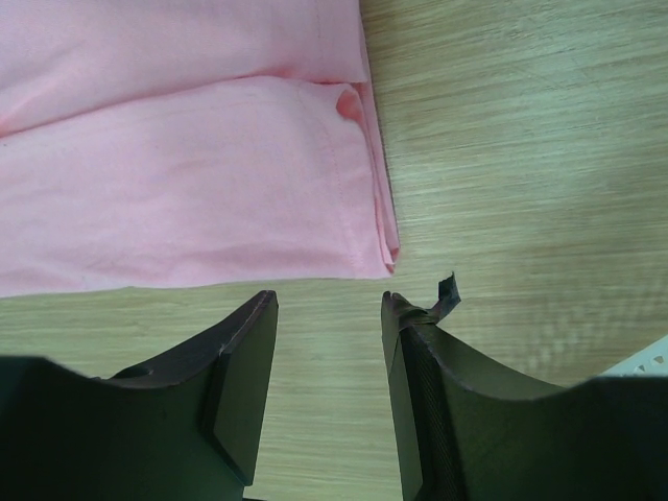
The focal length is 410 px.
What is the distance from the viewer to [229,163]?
0.211 metres

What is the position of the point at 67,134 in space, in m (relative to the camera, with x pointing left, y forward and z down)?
(0.146, 0.221, -0.063)

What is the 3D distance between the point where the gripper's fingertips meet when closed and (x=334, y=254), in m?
0.081

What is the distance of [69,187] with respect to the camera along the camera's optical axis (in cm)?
24.3

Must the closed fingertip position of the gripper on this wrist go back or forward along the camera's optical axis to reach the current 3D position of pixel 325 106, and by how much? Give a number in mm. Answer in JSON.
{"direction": "forward", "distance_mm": 33}

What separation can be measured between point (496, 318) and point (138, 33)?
9.31 inches

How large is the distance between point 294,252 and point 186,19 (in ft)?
0.410

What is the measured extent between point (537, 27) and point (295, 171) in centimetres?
11.9

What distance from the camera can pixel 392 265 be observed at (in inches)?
8.91

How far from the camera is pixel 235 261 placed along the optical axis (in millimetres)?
250

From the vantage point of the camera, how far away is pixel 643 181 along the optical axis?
178 millimetres

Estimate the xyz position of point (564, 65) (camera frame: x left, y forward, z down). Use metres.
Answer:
(-0.090, 0.159, -0.072)

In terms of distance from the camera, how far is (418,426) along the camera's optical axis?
0.089 m

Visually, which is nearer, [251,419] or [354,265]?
[251,419]

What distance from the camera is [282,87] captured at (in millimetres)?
181

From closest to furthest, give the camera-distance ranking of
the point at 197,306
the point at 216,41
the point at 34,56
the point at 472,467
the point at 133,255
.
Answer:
1. the point at 472,467
2. the point at 216,41
3. the point at 34,56
4. the point at 133,255
5. the point at 197,306

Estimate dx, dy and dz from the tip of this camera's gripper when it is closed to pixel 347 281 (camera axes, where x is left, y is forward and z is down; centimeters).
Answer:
(-1.0, 9.8, 0.1)

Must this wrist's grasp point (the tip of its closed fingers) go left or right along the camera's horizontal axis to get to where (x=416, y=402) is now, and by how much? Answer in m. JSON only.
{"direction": "right", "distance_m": 0.021}

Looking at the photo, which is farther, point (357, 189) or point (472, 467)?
point (357, 189)

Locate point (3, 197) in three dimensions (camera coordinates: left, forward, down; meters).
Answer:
(0.213, 0.259, -0.034)

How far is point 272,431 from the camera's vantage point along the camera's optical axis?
1.208 ft

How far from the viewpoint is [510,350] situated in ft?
0.831

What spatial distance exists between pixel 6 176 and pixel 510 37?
0.940ft

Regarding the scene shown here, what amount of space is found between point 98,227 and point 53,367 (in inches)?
9.97

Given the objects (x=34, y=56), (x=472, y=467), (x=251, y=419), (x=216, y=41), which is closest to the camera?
(x=472, y=467)

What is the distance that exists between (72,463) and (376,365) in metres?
0.259

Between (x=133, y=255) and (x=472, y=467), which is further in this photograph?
(x=133, y=255)
